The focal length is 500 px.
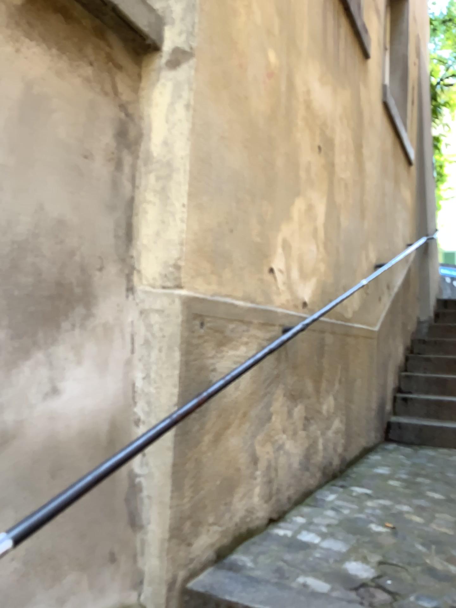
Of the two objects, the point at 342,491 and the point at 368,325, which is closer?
the point at 342,491

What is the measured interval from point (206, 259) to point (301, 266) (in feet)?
2.66

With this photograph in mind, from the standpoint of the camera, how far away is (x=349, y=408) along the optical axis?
2.81m

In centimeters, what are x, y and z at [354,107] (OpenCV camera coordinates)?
(77, -121, 307)

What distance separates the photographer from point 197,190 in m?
1.42

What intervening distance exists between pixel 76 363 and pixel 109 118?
26.7 inches

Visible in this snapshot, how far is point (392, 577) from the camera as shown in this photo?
1.35m

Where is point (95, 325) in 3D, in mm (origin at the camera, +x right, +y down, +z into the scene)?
(-336, 58, 1245)

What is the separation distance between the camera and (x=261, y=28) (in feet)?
6.07

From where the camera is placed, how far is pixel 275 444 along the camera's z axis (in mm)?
1839

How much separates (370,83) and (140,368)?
9.76ft

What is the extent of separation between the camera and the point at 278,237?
76.3 inches

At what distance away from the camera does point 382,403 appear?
3.60m

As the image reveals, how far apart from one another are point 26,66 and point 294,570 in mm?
1465

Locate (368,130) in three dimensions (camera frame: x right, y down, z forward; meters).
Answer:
(0.96, -1.18, 3.42)

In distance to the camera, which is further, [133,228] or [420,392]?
[420,392]

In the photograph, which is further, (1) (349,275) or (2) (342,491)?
(1) (349,275)

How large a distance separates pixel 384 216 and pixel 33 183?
3.27 metres

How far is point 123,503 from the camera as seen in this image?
124 centimetres

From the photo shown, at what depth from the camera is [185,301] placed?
1324 mm

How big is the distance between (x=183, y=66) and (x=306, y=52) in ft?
3.60

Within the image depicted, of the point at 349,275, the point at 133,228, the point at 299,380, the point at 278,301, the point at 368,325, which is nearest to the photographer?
the point at 133,228

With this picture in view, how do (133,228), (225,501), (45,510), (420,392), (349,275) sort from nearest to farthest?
1. (45,510)
2. (133,228)
3. (225,501)
4. (349,275)
5. (420,392)
